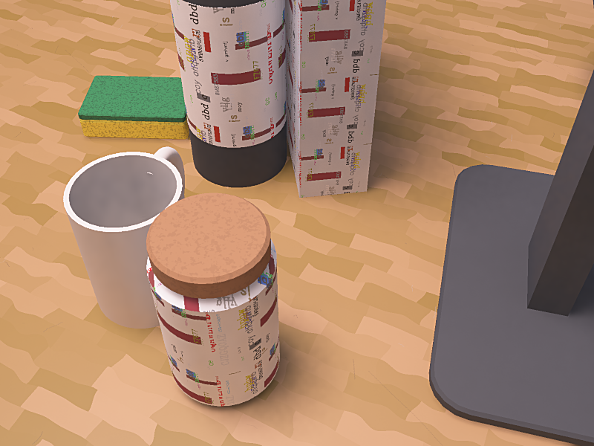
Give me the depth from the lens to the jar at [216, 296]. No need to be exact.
Roughly 12 inches from the viewpoint.
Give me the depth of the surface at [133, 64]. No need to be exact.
Roughly 25 inches from the viewpoint.
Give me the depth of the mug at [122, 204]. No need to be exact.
Roughly 17 inches from the viewpoint.
